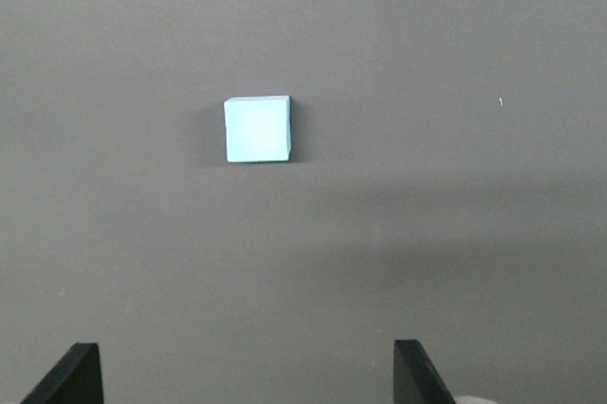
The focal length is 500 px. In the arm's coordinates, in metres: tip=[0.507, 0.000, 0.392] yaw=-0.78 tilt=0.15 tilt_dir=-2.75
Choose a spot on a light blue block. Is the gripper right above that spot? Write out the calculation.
Light blue block: pixel (259, 127)
Where the gripper would land: (291, 161)
Error right in the picture ≈ -0.029 m
Error up in the picture ≈ 0.043 m
Picture right, in the arm's axes = (cos(yaw), sin(yaw)) = (cos(-0.78), sin(-0.78)) = (0.711, -0.703)
Picture up, in the arm's axes = (-sin(yaw), cos(yaw)) = (0.703, 0.711)
Move = error right · picture right + error up · picture up = -0.029 · (0.711, -0.703) + 0.043 · (0.703, 0.711) = (0.010, 0.051) m
Target = tip + move = (0.507, 0.000) + (0.010, 0.051) = (0.517, 0.051) m
Length of the move = √(0.010² + 0.051²) = 0.052 m
Lined up (within 0.02 m)? 0.052 ≥ 0.02, so no
